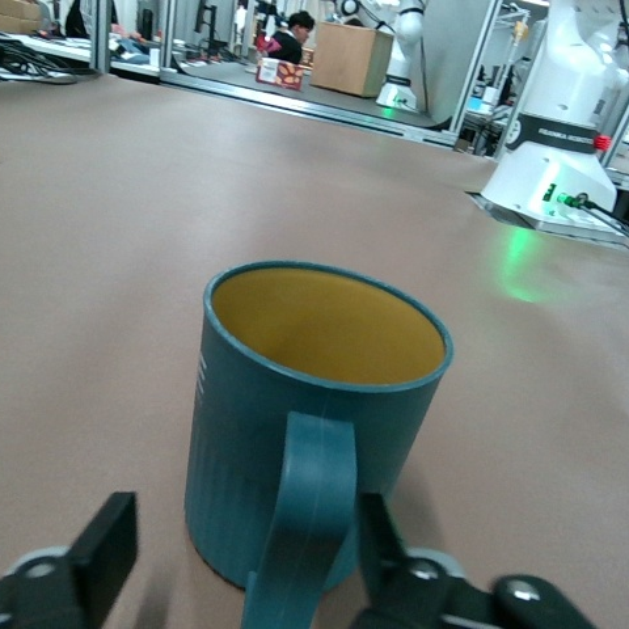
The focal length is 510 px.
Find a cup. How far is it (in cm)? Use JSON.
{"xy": [324, 363], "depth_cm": 20.3}
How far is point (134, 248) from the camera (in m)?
0.408
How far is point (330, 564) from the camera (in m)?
0.123
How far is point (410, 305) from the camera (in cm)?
17.9
